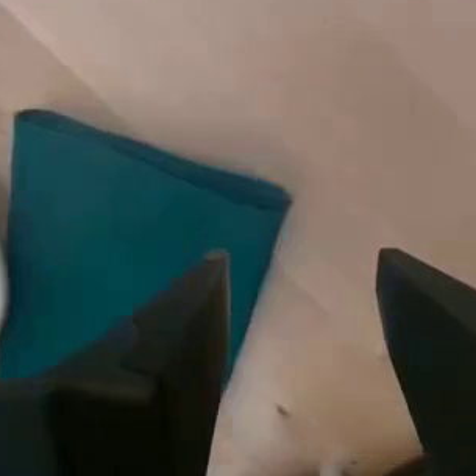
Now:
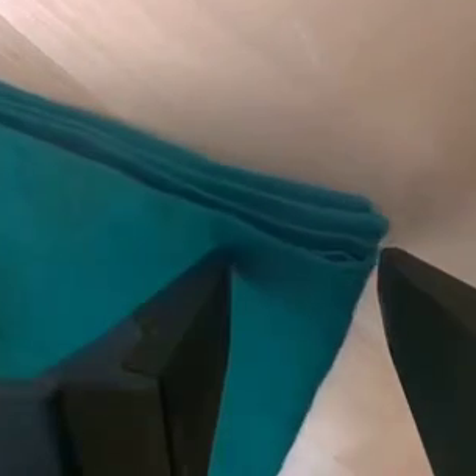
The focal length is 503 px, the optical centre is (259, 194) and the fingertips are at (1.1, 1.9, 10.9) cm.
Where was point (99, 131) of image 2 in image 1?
[135, 147]
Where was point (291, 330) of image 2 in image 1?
[239, 263]
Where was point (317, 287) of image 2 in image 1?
[251, 229]
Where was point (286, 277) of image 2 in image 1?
[238, 229]
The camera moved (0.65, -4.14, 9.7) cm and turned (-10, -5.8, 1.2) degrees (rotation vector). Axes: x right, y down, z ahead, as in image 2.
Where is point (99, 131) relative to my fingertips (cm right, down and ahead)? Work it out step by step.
In image 1: (135, 147)
Lens distortion: small
With the camera's turn undone = (135, 147) rotated by (10, 5.8, -1.2) degrees = (183, 60)
Disparity in x = 183 - 99 = 84 px
Pixels from centre = 183 - 259 = -76 px
Depth = (focal length × move right - pixels from centre × move ahead) / disparity = (503 × 0.65 - (-76) × 9.7) / 84 = (326.95 - (-737.2)) / 84 = 1064.15 / 84 = 12.7 cm
Right of the camera = (x - centre x) × depth / focal length = (99 - 259) × 12.7 / 503 = -4.0 cm
Down from the camera = (y - centre y) × depth / focal length = (131 - 194) × 12.7 / 503 = -1.6 cm
Offset = (right, down, depth) - fingertips = (-4.0, -1.6, 12.7) - (1.1, 1.9, 10.9) = (-5.1, -3.5, 1.8) cm
Is that point where the fingertips would close? no
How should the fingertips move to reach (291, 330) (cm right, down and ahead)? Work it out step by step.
In image 1: (239, 263)
Lens distortion: small
With the camera's turn undone = (239, 263) rotated by (10, 5.8, -1.2) degrees = (291, 175)
Disparity in y = 175 - 330 = -155 px
Pixels from centre = 175 - 194 = -19 px
Depth = (focal length × move down - pixels from centre × move ahead) / disparity = (503 × (-4.14) - (-19) × 9.7) / (-155) = (-2082.42 - (-184.3)) / (-155) = -1898.12 / (-155) = 12.2 cm
Right of the camera = (x - centre x) × depth / focal length = (291 - 259) × 12.2 / 503 = 0.8 cm
Down from the camera = (y - centre y) × depth / focal length = (330 - 194) × 12.2 / 503 = 3.3 cm
Offset = (right, down, depth) - fingertips = (0.8, 3.3, 12.2) - (1.1, 1.9, 10.9) = (-0.3, 1.4, 1.3) cm
Is that point where the fingertips would close? no
